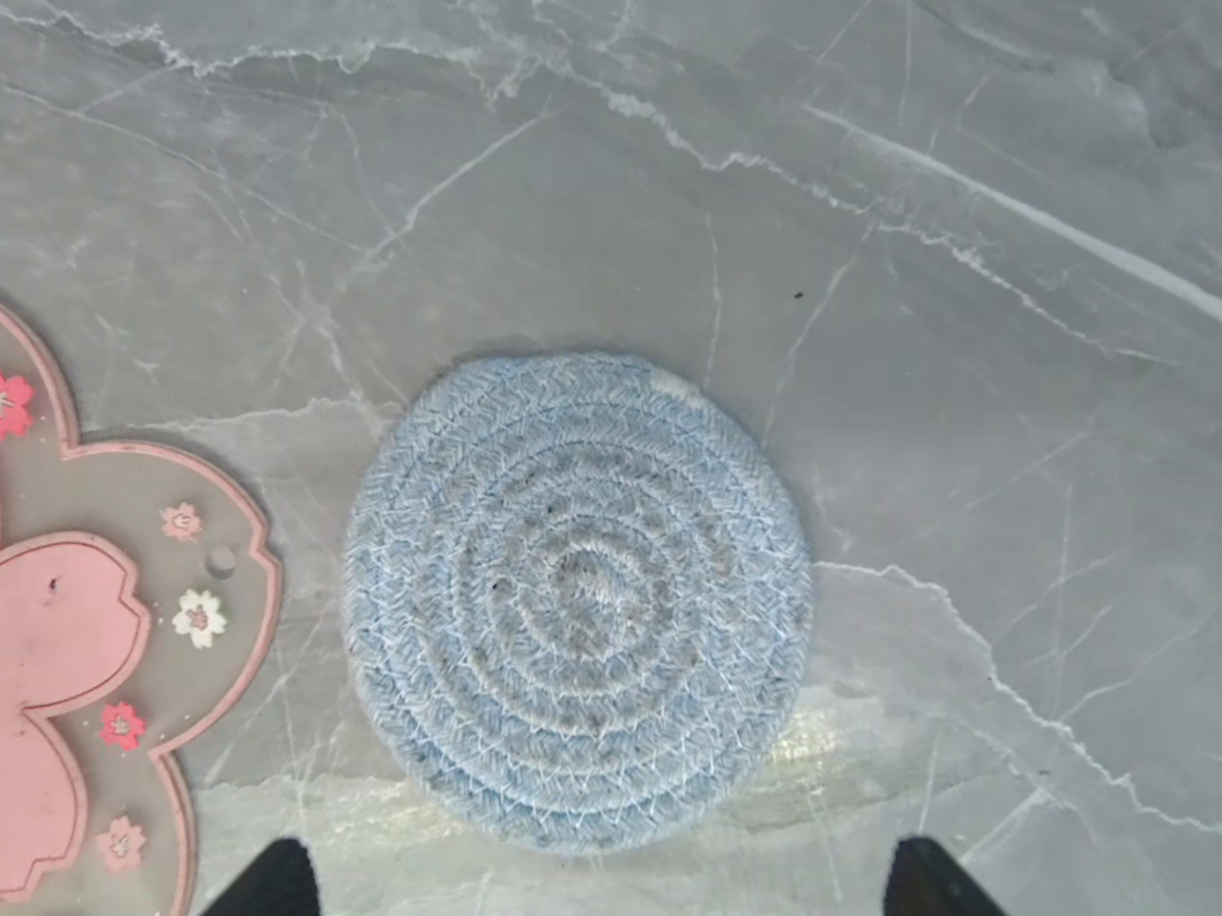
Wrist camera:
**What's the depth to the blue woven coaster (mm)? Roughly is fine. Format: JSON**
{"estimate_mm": 179}

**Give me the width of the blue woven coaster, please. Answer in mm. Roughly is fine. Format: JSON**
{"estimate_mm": 107}

